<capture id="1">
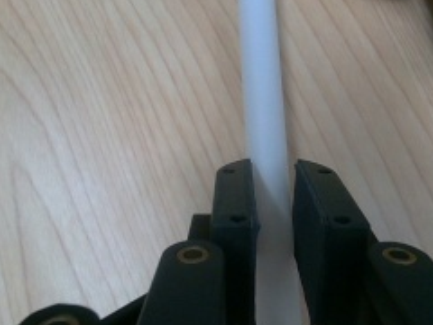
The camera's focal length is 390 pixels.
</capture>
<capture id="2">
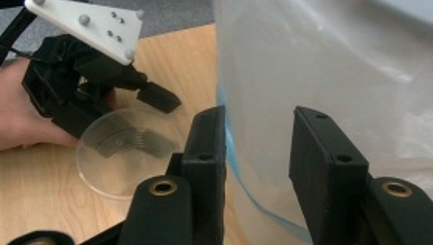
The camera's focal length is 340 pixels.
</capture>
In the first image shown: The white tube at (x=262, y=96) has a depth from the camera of 10.3 centimeters.
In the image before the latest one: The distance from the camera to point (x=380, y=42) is 13.4 centimeters.
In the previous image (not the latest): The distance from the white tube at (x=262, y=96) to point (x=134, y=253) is 6.1 centimeters.
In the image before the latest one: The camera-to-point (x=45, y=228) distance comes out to 12.3 centimeters.
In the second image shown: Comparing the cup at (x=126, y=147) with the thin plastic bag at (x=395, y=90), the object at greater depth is the cup.
